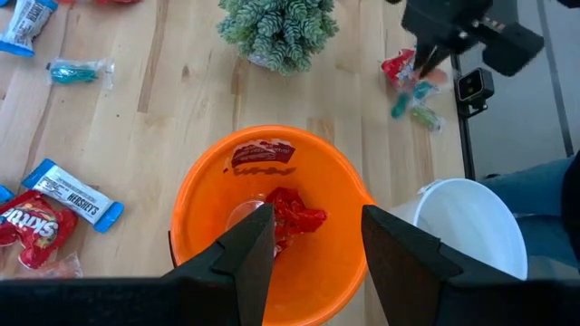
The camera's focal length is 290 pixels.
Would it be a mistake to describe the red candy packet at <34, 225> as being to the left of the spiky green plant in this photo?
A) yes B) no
B
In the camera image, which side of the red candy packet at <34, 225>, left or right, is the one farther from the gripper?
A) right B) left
B
